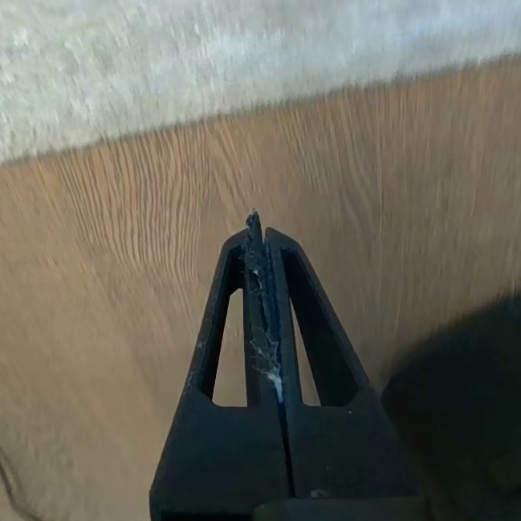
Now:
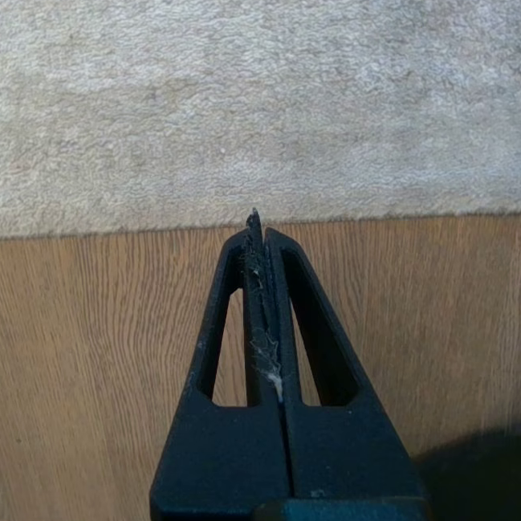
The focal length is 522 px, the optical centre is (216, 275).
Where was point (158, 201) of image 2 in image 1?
[134, 100]
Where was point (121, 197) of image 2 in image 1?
[93, 103]
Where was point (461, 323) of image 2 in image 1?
[487, 186]
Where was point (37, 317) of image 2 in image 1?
[35, 244]
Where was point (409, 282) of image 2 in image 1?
[427, 149]
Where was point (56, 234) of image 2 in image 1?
[33, 154]
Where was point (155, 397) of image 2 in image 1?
[171, 305]
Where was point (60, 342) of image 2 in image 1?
[64, 265]
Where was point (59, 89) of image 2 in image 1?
out of view
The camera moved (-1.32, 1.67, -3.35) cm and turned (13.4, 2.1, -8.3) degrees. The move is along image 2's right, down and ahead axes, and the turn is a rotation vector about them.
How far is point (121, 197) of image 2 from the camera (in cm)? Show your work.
Match in image 1: (93, 103)
Lens distortion: small
With the camera's turn undone = (93, 103) rotated by (-13.4, -2.1, 8.3) degrees = (96, 213)
Shift in x = 96 - 121 = -25 px
Pixels from centre = 96 - 216 = -120 px
Depth = (focal length · move right - pixels from centre · move ahead) / shift = (522 · (-1.32) - (-120) · (-3.35)) / (-25) = (-689.04 - 402) / (-25) = -1091.04 / (-25) = 43.6 cm
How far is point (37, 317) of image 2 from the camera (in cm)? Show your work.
Match in image 1: (35, 244)
Lens distortion: small
With the camera's turn undone = (35, 244) rotated by (-13.4, -2.1, 8.3) degrees = (9, 339)
Shift in x = 9 - 37 = -28 px
Pixels from centre = 9 - 216 = -207 px
Depth = (focal length · move right - pixels from centre · move ahead) / shift = (522 · (-1.32) - (-207) · (-3.35)) / (-28) = (-689.04 - 693.45) / (-28) = -1382.49 / (-28) = 49.4 cm
